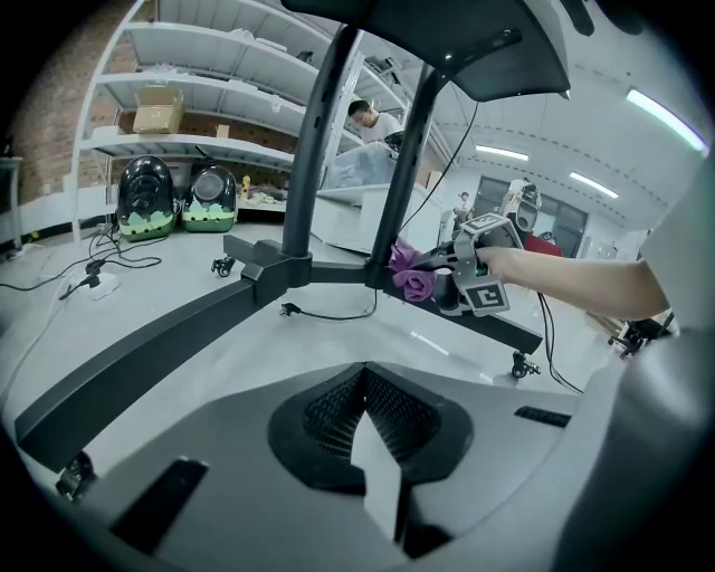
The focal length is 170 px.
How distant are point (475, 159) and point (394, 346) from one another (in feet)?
19.787

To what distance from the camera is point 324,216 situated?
110.3 centimetres

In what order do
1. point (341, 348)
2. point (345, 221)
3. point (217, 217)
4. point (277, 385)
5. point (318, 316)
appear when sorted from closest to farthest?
point (277, 385)
point (341, 348)
point (318, 316)
point (217, 217)
point (345, 221)

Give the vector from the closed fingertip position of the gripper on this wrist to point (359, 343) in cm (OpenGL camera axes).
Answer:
(-0.8, -7.0, -21.4)

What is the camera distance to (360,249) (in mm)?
920

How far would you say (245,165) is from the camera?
1341 millimetres

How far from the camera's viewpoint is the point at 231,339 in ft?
0.807

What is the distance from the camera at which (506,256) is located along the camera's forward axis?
18.8 cm

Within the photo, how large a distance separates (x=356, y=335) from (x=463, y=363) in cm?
24.7

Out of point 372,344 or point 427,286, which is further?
point 372,344

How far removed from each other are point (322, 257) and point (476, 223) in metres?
0.680

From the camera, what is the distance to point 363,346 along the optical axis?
1.042 feet

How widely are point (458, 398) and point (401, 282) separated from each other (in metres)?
0.249

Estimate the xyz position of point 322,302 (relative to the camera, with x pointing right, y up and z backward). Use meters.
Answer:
(-0.096, -0.054, -0.430)

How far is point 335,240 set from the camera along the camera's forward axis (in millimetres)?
1096

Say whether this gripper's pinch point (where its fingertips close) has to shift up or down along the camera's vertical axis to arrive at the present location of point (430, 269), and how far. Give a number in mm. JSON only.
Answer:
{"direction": "up", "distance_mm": 74}

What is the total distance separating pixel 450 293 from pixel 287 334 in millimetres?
299

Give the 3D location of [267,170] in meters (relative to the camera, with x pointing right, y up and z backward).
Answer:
(-1.010, 1.230, -1.529)

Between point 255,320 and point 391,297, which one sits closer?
point 255,320

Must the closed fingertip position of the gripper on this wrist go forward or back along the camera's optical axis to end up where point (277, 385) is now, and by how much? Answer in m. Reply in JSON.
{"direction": "back", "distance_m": 0.036}

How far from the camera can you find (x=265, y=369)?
0.219 metres

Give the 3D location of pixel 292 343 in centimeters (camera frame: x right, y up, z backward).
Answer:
(-12.0, -11.1, -28.0)

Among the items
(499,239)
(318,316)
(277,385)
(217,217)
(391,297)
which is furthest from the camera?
(217,217)

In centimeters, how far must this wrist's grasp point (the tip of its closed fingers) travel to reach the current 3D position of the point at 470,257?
20.2

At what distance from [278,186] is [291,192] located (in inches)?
76.46

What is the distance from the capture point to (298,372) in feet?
0.759
